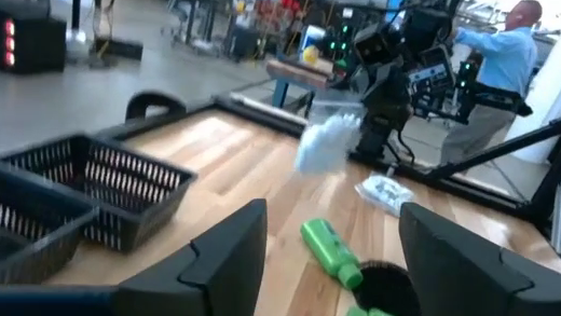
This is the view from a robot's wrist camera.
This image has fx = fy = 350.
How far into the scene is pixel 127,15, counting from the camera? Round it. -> Around 491 cm
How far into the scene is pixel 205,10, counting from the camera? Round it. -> Around 458 cm
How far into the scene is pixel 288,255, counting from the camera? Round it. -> Around 40 cm
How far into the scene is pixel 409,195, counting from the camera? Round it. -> Around 60 cm
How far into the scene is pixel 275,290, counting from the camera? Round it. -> Around 34 cm
